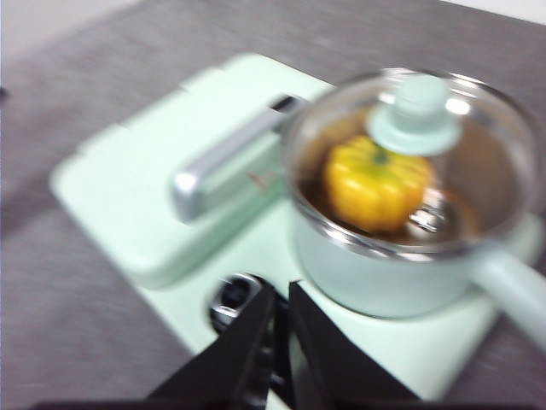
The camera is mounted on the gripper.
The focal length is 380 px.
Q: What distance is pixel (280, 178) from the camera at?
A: 323 mm.
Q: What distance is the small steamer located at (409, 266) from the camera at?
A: 205 mm.
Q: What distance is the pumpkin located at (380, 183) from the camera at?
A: 278 mm.
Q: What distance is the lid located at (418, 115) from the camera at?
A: 207 mm.
